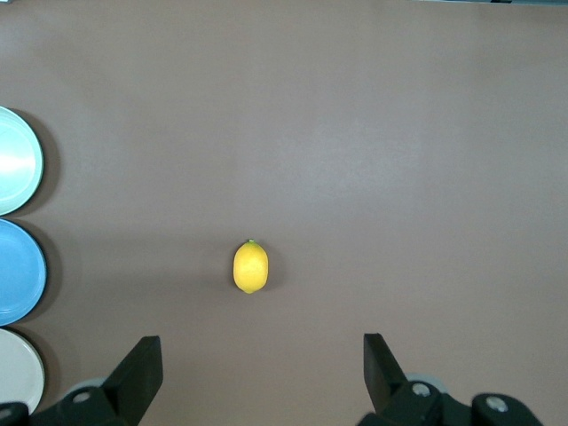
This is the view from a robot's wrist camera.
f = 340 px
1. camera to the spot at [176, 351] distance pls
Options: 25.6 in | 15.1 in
25.6 in
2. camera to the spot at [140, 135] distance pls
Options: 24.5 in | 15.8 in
24.5 in
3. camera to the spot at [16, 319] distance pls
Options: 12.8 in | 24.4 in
24.4 in
